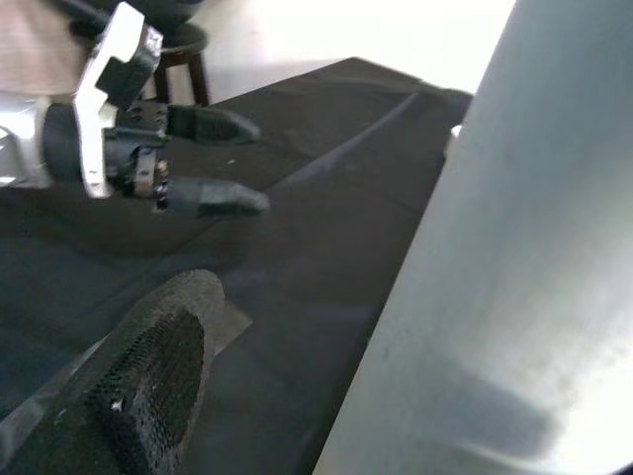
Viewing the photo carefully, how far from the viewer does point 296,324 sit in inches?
12.32

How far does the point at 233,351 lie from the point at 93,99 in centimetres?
18.5

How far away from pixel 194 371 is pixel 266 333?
0.228 m

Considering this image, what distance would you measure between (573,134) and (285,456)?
0.234 meters

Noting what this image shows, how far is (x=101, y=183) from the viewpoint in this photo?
10.00 inches

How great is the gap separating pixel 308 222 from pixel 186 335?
1.066 ft

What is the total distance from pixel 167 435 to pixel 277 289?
10.45 inches

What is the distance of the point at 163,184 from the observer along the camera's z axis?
0.261 meters

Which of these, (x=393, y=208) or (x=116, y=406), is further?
(x=393, y=208)

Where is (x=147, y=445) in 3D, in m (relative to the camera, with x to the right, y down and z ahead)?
(-0.027, 0.034, 0.065)

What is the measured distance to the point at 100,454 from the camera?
0.062 metres

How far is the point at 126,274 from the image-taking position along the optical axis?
32.2 cm

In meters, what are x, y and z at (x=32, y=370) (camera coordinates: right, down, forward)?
(-0.182, 0.088, 0.256)

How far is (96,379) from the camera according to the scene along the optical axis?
6.3 cm

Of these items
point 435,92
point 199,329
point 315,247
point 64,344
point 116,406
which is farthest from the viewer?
point 435,92

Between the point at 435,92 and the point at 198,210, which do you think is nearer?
the point at 198,210

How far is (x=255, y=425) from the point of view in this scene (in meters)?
0.254

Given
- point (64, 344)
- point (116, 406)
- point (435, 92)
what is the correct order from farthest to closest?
point (435, 92) → point (64, 344) → point (116, 406)

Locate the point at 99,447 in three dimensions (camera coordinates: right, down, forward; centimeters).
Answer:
(-3.3, 3.3, 6.1)

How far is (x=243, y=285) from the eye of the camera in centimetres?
33.3

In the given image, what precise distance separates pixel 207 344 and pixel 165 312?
0.050ft

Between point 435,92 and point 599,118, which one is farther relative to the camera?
point 435,92

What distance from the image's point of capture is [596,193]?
86 mm
